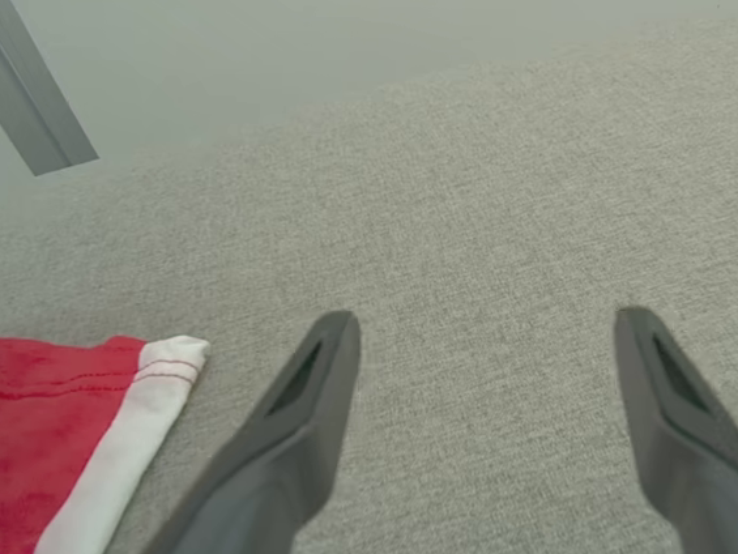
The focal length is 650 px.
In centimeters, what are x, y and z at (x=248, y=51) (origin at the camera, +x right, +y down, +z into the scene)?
(-12.3, -23.5, 69.7)

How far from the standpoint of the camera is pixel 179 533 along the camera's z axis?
70mm

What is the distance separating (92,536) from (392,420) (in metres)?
0.09

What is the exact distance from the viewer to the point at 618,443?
0.18m

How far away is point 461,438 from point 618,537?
0.171ft

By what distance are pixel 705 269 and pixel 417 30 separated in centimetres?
55.3

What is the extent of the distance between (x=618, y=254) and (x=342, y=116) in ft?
0.69

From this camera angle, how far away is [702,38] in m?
0.38

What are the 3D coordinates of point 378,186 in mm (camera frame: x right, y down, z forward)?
(5, -43, 308)

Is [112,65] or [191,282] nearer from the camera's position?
[191,282]

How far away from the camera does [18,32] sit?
666 mm

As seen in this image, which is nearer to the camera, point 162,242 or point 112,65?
point 162,242

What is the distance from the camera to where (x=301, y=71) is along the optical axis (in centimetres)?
71.5

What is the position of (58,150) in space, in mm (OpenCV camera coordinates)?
(-331, -136, 744)

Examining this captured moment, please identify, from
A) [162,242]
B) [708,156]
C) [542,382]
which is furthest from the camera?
[162,242]

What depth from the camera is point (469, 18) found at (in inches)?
27.53

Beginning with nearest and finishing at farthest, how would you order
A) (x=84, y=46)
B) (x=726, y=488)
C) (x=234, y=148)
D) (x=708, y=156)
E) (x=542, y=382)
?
(x=726, y=488) < (x=542, y=382) < (x=708, y=156) < (x=234, y=148) < (x=84, y=46)

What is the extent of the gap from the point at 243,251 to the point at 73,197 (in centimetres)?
14.4

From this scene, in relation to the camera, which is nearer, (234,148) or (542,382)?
(542,382)

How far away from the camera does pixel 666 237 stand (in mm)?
236

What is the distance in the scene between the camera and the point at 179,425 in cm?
22.1

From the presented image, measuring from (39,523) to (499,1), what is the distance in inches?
26.03

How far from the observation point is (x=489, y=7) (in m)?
0.69
